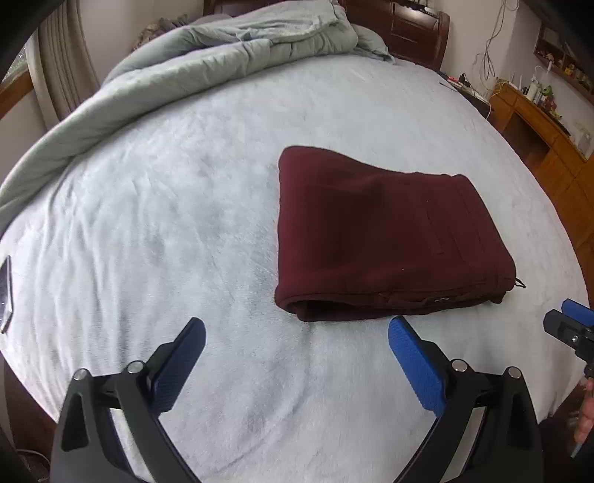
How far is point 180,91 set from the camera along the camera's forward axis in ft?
1.56

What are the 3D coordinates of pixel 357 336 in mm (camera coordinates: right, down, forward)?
(57, 75, 194)

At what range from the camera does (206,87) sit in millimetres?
521

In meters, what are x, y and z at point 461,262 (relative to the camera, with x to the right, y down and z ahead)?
(0.165, 0.008, 0.183)

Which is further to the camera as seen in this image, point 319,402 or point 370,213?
point 370,213

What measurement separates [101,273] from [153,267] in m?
0.08

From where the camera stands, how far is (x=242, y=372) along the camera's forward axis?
176 mm

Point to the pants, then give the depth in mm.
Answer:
[386,238], 203 mm

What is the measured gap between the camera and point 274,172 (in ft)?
1.01

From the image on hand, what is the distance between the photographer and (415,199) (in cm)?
23.3

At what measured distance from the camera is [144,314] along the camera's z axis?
193 millimetres

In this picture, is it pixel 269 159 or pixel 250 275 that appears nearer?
pixel 250 275

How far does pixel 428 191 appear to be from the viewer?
0.789 ft

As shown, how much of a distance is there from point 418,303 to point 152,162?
430 millimetres

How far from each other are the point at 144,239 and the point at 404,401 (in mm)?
333

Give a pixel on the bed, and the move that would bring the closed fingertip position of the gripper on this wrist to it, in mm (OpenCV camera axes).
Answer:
(167, 223), offset (-158, -73, 119)

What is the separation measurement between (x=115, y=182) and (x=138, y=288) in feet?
0.72

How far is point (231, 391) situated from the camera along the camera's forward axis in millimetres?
166

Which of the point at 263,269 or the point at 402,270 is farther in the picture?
the point at 263,269
